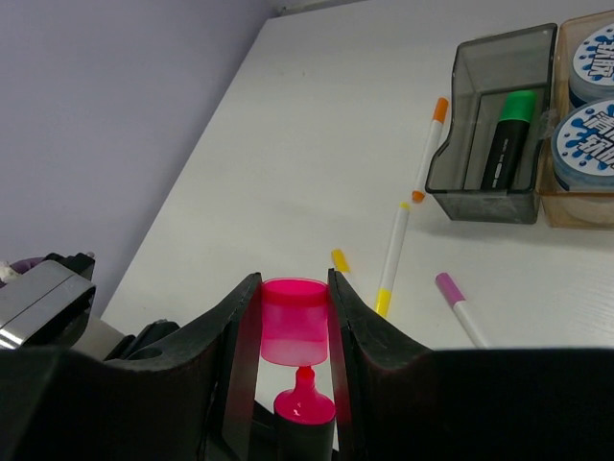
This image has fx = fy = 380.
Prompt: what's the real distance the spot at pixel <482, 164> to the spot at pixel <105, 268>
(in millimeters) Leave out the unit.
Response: 593

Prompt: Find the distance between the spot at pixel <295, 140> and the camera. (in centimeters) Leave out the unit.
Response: 52.9

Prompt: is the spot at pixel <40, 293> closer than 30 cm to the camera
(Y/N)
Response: Y.

